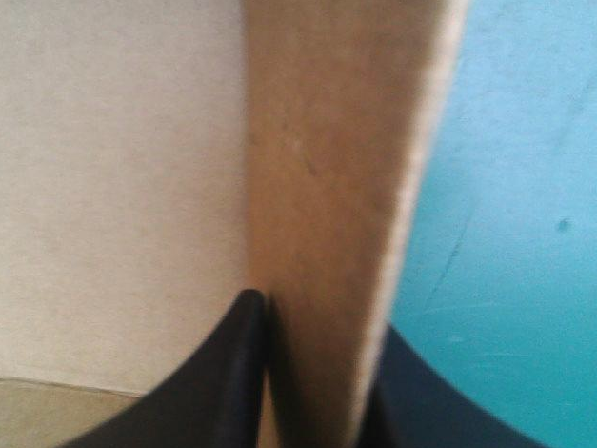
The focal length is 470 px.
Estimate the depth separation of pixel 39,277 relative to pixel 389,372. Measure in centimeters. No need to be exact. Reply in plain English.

The gap is 10 centimetres.

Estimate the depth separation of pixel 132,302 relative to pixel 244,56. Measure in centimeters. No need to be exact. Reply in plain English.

The gap is 3 centimetres.

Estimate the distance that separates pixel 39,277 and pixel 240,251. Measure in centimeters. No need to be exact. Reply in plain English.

8 centimetres

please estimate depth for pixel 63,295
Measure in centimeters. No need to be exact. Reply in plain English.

Approximately 18 centimetres.

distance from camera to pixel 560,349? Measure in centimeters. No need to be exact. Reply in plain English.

Maybe 18 centimetres.

